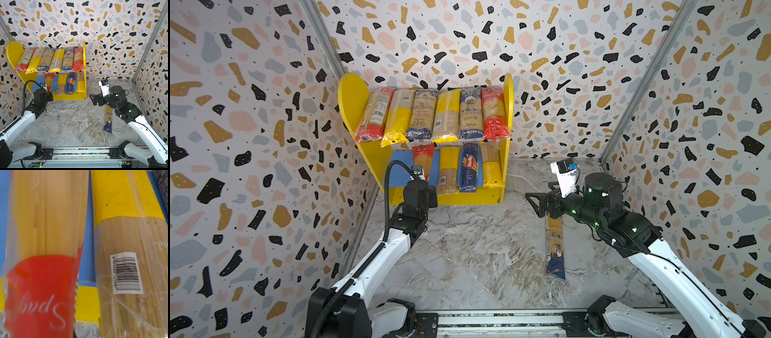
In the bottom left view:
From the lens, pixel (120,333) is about 15.7 cm away.
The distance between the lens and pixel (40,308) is 6.6 cm.
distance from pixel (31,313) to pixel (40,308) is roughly 0.4 cm
